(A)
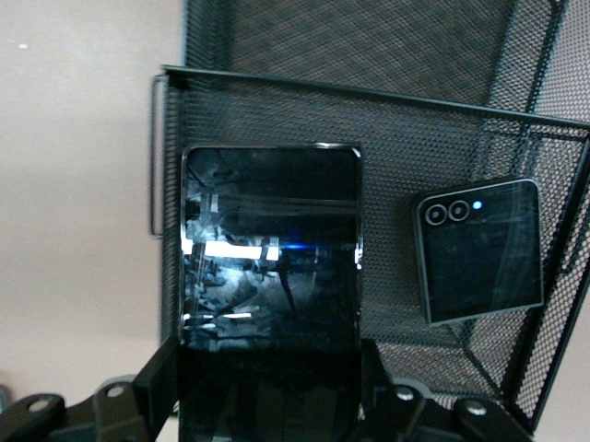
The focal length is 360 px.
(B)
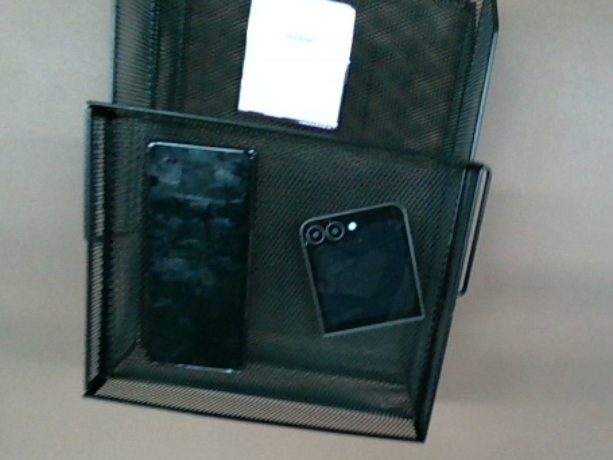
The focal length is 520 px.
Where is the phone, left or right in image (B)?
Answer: left
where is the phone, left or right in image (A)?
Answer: right
